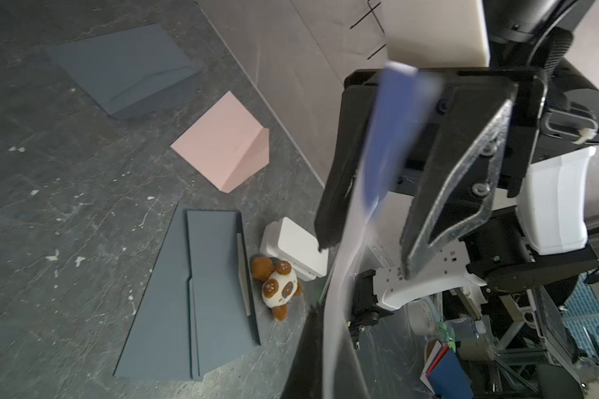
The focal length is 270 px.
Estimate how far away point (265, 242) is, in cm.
53.3
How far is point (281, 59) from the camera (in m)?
0.748
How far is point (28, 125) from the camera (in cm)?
33.8
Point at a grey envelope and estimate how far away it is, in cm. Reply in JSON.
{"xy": [131, 68], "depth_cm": 47.3}
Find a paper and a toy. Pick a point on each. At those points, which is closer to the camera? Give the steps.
Paper: at (223, 146), depth ≈ 56.2 cm
Toy: at (277, 276), depth ≈ 49.7 cm
Compare the depths: 49.7 < 56.2
Answer: toy
